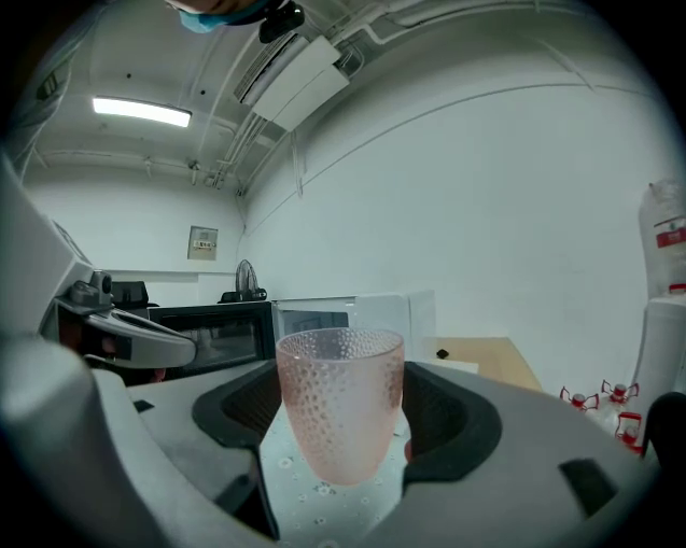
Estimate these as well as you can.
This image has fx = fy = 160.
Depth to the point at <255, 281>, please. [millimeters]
About 1355mm
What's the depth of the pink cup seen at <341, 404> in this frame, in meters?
About 0.059m
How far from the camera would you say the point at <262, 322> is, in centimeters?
About 44.6cm
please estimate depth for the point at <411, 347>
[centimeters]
About 20.8cm
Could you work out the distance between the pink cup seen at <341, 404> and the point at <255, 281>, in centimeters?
About 151.3cm
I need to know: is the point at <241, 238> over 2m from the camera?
Yes
